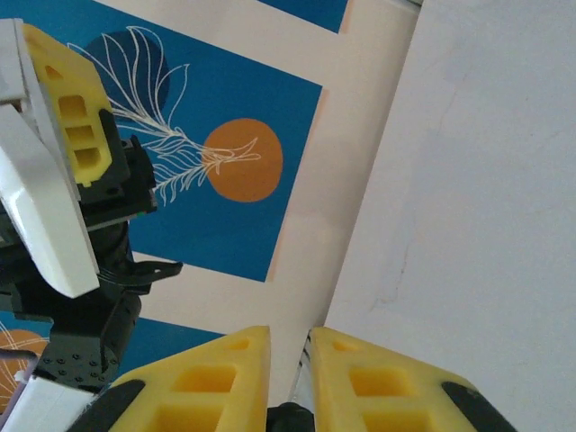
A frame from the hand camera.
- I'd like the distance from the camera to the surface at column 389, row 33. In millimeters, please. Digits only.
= 726
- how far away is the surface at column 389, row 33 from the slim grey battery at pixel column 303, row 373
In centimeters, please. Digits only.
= 73
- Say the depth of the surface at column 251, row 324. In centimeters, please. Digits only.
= 73
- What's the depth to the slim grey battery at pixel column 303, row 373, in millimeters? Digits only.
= 728
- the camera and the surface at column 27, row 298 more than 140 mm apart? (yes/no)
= yes
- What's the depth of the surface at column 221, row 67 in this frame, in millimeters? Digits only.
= 668
